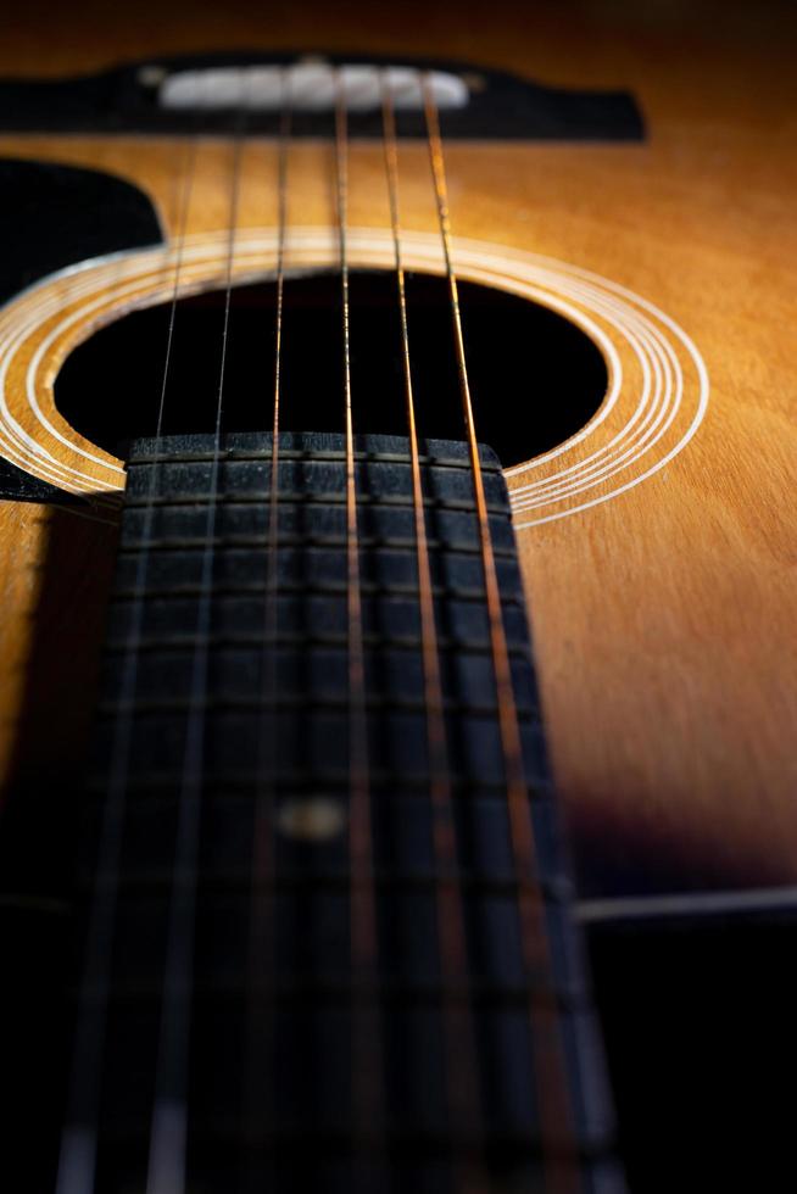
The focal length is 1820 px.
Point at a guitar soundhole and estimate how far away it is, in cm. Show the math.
Pixel: (499, 345)
Opposite edges: (60, 374), (601, 364)
Size in pixels = √((601 - 60)² + (374 - 364)²) = 541 px
Real size ≈ 9.8 cm
Distance = focal length × real size / size in pixels = 1820 × 9.8 / 541 = 33.0 cm
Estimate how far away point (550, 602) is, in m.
0.251
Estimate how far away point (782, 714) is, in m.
0.237
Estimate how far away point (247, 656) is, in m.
0.232
